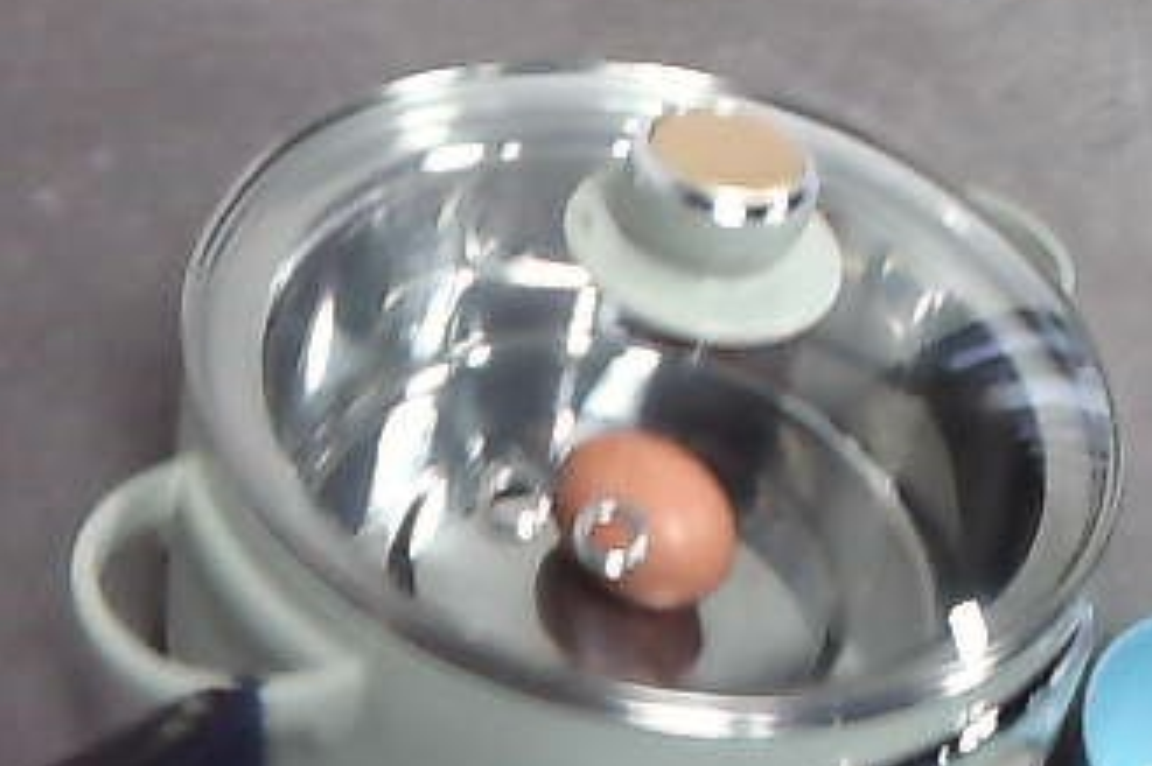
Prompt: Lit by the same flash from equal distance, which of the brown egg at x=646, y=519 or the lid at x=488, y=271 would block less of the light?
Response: the brown egg

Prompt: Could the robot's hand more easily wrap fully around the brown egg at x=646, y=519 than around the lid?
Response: yes

